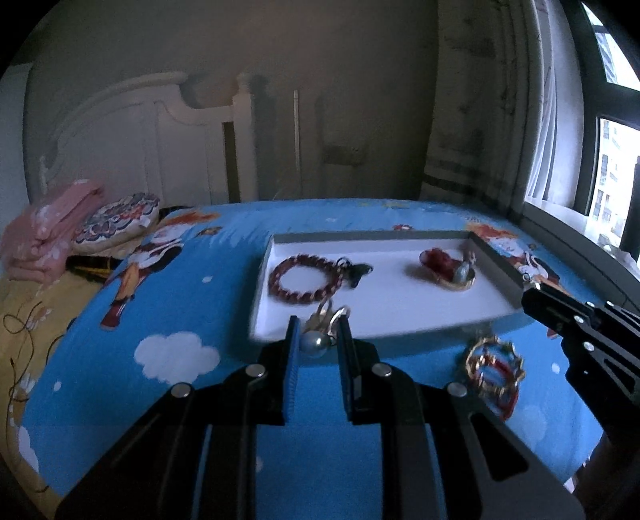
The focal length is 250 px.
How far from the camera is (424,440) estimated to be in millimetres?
42

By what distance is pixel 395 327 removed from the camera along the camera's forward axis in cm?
21.2

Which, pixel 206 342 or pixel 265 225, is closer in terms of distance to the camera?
pixel 206 342

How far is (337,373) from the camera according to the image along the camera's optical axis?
173 mm

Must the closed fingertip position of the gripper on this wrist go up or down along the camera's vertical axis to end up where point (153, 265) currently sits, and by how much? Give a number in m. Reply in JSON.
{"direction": "up", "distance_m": 0.032}

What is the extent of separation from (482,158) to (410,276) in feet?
2.077

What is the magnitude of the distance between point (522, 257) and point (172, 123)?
3.973ft

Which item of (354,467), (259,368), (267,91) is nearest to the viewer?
(259,368)

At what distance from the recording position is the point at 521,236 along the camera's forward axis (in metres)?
0.408

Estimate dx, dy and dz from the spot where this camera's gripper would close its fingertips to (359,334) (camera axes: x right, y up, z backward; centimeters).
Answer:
(3.5, -2.7, -7.6)

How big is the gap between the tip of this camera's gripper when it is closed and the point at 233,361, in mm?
96

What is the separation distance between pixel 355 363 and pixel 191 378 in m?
0.153

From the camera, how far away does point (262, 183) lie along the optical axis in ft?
3.130

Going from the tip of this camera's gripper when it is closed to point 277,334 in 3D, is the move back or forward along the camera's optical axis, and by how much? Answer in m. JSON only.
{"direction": "forward", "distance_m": 0.074}

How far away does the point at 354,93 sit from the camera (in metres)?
0.800

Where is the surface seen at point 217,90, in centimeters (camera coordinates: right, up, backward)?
(-41.1, 69.5, -75.1)

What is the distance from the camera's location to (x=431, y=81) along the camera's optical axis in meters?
0.751

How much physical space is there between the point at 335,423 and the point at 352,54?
1100 mm

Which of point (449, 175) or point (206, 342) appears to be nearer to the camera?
point (206, 342)

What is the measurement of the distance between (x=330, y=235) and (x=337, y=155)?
2.417 feet

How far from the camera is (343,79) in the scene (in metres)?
0.770

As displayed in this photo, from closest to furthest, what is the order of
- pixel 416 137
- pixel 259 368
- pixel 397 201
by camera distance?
pixel 259 368
pixel 397 201
pixel 416 137

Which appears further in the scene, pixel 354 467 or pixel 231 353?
pixel 231 353

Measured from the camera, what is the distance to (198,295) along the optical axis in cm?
25.2

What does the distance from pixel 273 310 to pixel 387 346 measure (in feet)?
0.368

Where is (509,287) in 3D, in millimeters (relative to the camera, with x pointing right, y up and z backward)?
(237, -30, -240)

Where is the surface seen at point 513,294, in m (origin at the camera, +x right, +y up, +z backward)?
(0.236, -0.038, -0.231)
